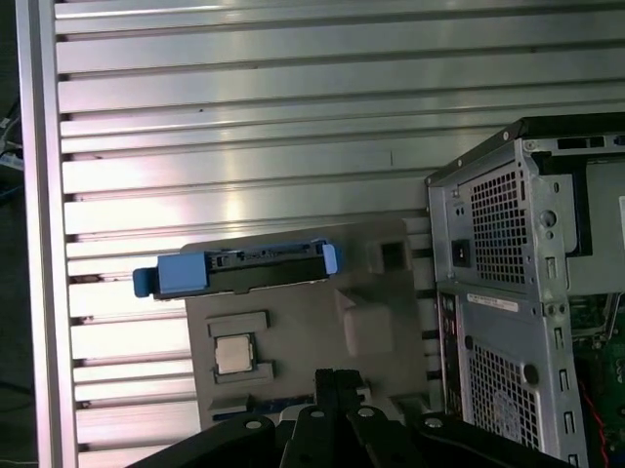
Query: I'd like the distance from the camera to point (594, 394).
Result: 14.1 inches.
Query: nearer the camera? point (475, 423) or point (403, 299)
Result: Point (475, 423).
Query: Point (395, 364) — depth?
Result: 14.5 inches.
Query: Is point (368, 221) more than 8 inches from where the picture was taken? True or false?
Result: True.
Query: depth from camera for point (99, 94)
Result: 15.0 inches.
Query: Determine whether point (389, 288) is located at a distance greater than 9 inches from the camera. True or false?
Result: True.
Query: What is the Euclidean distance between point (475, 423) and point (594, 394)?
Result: 5.8 inches.
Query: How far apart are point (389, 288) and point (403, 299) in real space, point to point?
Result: 0.7 inches.
